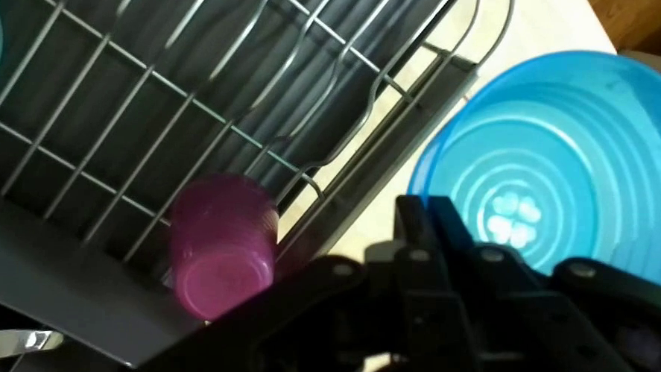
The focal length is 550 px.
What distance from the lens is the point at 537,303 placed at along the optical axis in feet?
0.34

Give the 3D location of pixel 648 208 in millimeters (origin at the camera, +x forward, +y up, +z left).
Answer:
(216, -9, -124)

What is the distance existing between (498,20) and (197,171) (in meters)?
0.25

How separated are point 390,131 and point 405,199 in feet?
0.66

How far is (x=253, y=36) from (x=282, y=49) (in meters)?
0.02

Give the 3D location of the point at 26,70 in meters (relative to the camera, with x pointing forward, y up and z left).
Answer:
(0.336, 0.072, 0.189)

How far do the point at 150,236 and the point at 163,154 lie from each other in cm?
6.3

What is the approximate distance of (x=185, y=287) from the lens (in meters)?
0.31

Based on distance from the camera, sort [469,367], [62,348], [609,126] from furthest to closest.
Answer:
1. [62,348]
2. [609,126]
3. [469,367]

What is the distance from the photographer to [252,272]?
31.6cm

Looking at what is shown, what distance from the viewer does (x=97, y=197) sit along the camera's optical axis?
375 mm

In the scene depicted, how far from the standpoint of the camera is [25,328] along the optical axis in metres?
0.29

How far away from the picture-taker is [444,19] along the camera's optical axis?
1.229ft

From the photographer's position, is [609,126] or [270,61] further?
[270,61]

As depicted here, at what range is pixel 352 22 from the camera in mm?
355

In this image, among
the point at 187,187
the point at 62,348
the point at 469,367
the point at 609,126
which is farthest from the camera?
the point at 187,187

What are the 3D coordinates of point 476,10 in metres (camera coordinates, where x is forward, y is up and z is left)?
(0.321, 0.103, -0.086)

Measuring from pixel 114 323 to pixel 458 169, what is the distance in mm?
230

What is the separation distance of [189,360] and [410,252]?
0.06 metres

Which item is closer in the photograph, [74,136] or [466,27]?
[74,136]

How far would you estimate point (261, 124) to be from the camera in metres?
0.38

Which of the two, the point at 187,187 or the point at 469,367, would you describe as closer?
the point at 469,367

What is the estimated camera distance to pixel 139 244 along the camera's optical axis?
0.39m
